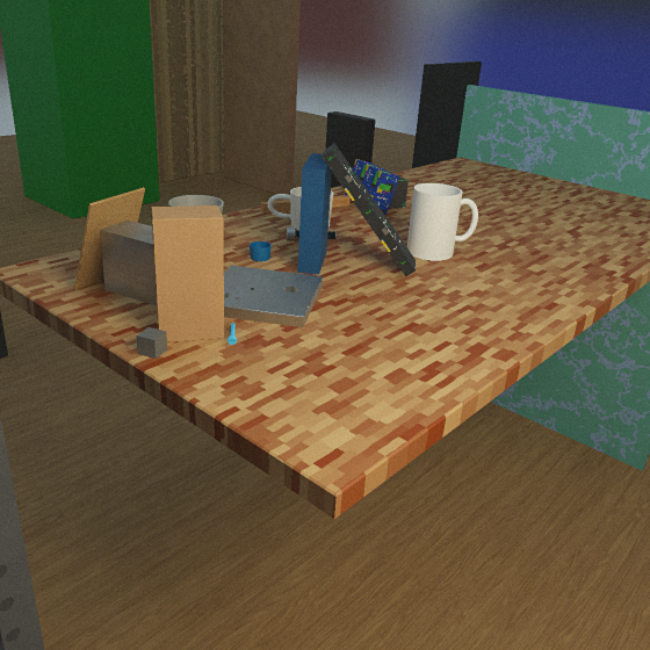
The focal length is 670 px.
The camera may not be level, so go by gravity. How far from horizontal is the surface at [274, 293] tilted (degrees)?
0°
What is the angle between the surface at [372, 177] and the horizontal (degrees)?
74°
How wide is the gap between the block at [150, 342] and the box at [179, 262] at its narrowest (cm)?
1.0 cm
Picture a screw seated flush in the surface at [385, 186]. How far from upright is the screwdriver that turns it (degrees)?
89°
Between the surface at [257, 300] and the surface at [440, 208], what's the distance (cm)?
37.2 cm
